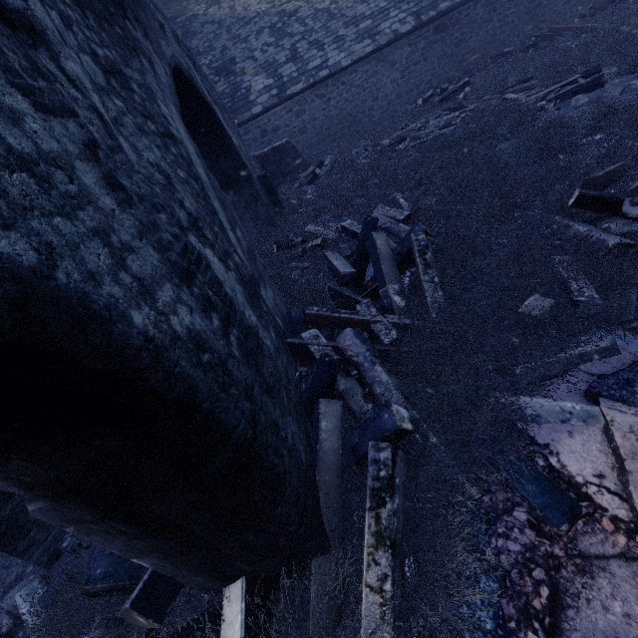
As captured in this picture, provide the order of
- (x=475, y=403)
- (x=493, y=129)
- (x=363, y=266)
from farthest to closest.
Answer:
(x=493, y=129) > (x=363, y=266) > (x=475, y=403)

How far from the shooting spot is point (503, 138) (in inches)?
265

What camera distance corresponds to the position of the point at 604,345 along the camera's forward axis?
237 cm

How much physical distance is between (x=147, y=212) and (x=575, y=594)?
295cm

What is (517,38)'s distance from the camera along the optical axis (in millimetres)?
12766

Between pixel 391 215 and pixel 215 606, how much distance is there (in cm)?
532

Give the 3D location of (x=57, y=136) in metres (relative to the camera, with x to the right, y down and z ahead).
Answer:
(-1.00, -0.70, 1.22)

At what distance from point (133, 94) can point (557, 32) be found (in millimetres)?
16923

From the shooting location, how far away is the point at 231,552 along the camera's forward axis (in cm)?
173

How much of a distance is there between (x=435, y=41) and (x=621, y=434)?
669 inches

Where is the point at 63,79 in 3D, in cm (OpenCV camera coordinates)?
(-122, -115, 153)

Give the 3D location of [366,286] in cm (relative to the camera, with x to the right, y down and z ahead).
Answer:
(67, -46, 449)

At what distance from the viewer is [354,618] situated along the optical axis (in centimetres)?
168

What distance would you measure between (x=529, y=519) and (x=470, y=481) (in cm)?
36

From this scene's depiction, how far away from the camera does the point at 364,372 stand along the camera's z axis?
293 cm

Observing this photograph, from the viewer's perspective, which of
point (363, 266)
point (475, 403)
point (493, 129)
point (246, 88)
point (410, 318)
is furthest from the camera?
point (246, 88)

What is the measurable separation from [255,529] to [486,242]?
3988mm

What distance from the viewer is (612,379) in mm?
2186

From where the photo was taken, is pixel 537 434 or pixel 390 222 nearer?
pixel 537 434

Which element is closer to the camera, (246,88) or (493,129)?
(493,129)

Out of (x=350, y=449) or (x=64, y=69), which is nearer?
(x=64, y=69)

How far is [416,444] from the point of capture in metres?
2.34

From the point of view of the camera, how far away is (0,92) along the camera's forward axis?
1042 mm
